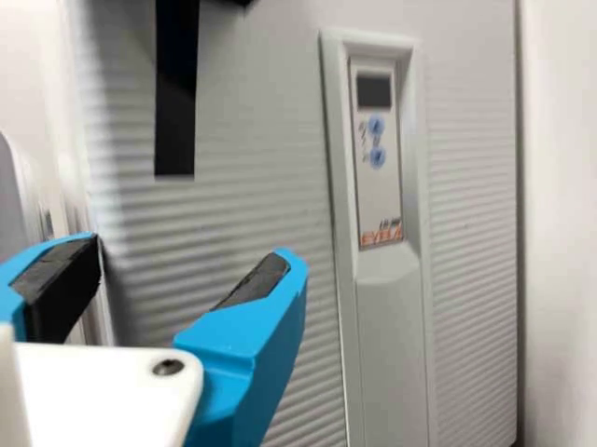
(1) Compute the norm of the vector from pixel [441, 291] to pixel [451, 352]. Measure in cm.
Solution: 5 cm.
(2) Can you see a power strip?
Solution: No.
